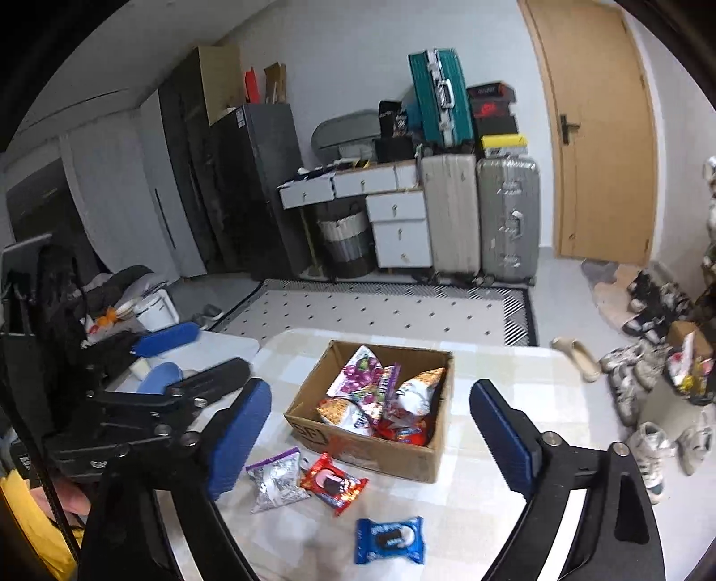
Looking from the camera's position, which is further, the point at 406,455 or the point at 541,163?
the point at 541,163

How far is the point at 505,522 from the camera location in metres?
0.248

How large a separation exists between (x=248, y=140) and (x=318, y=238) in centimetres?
101.6

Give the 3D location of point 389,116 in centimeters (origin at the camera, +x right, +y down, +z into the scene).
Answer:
(11.8, -119.6, 138.6)

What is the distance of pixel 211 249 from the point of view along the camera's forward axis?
2.640 metres

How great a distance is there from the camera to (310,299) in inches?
76.78

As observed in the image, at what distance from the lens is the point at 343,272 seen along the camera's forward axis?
2066 mm

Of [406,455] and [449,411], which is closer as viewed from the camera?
[406,455]

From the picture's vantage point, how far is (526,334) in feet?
4.147

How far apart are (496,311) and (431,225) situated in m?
0.651

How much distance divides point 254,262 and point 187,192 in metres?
1.225

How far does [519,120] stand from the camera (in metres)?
1.381

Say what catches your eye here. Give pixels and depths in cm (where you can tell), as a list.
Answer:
- yellow sleeve (34, 528)
- cardboard box (381, 452): 30.6 cm

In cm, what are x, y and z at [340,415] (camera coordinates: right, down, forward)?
(-4.0, 14.1, 35.1)

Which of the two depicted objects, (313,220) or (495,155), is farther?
(313,220)

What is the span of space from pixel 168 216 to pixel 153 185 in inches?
19.56

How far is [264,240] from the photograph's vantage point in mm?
2163

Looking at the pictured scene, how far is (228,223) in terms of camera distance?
7.433 feet
